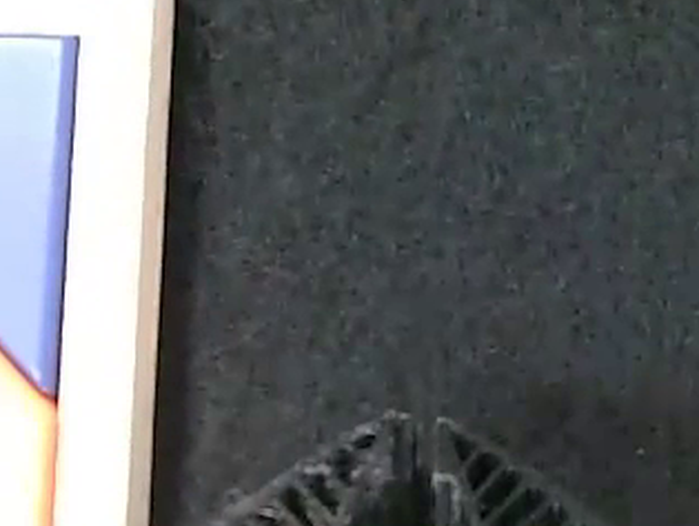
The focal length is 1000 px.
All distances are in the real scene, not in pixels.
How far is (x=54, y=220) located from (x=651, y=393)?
0.083 m

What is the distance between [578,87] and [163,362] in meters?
0.068

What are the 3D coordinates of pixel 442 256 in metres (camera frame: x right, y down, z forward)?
(0.013, -0.001, 0.137)

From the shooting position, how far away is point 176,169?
14.4cm

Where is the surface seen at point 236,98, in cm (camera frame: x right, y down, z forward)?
(-1.5, -2.3, 14.4)

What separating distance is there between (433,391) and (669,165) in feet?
0.146

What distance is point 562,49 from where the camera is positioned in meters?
0.138

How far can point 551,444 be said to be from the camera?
0.132 m

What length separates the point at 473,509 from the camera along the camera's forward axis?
109 mm

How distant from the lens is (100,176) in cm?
14.1

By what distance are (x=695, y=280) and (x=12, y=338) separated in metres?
0.091

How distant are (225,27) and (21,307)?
0.047 m

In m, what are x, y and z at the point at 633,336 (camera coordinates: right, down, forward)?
(0.038, 0.010, 0.132)

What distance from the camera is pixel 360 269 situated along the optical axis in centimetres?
13.8

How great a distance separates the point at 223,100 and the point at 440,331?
4.4 centimetres

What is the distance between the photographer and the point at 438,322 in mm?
136

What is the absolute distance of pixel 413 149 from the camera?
0.457ft

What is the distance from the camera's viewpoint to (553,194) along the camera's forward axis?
13.6cm
